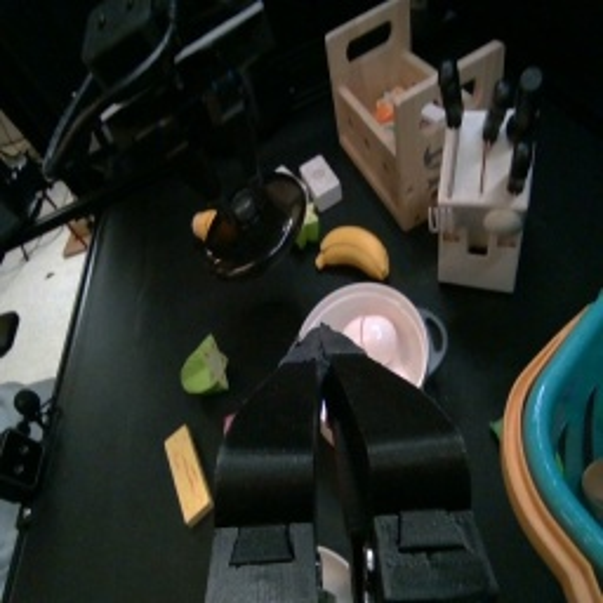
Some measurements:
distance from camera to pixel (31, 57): 27.8 in
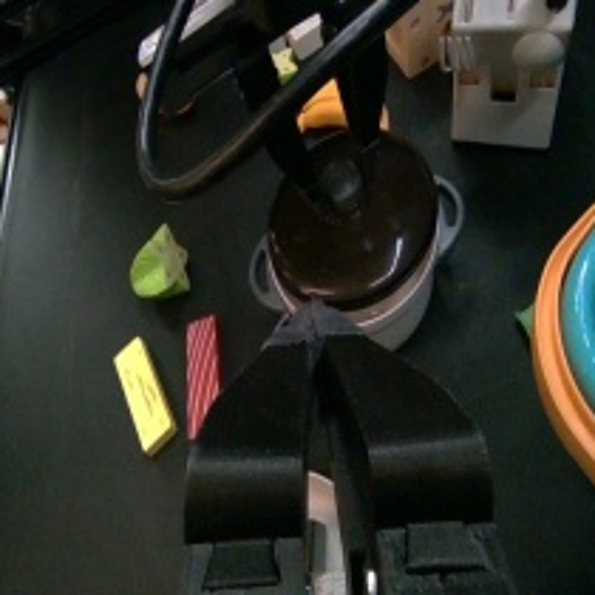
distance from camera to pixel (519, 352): 11.3 in
